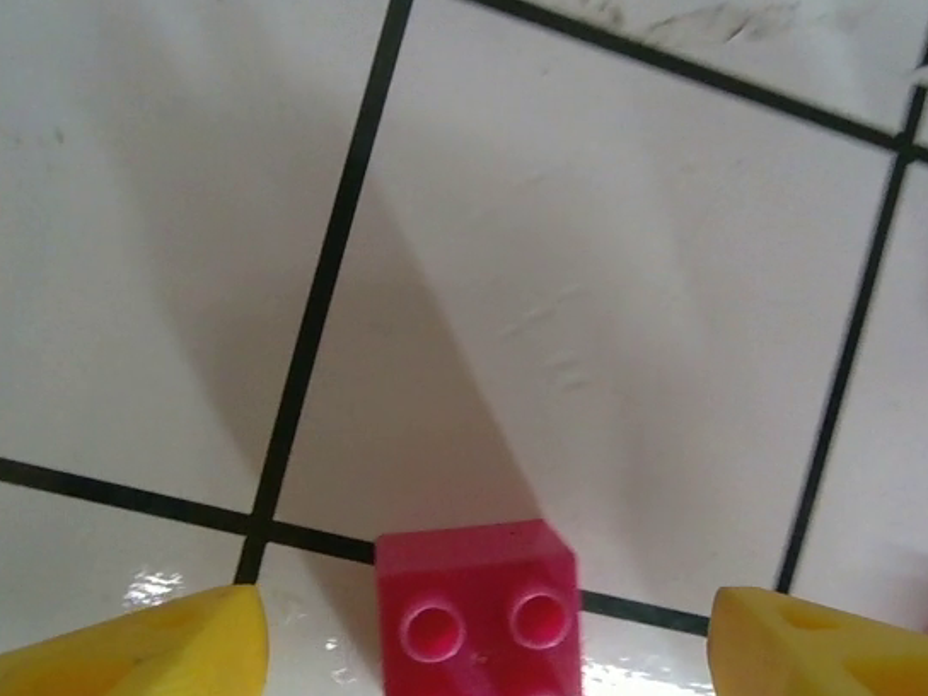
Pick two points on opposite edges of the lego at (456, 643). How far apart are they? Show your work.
Actual size ~ 3.0 cm
Endpoints: (383, 649), (578, 635)
Apparent size = sqrt((578 - 383)**2 + (649 - 635)**2) = 196 px
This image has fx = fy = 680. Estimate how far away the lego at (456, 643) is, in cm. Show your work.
Depth = focal length * actual size / apparent size = 680 * 3.0 / 196 = 10.4 cm
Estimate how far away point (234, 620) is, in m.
0.083
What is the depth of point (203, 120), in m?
0.112
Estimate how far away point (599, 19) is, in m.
0.121
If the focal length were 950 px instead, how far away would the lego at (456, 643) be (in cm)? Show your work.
Depth = focal length * actual size / apparent size = 950 * 3.0 / 196 = 14.5 cm
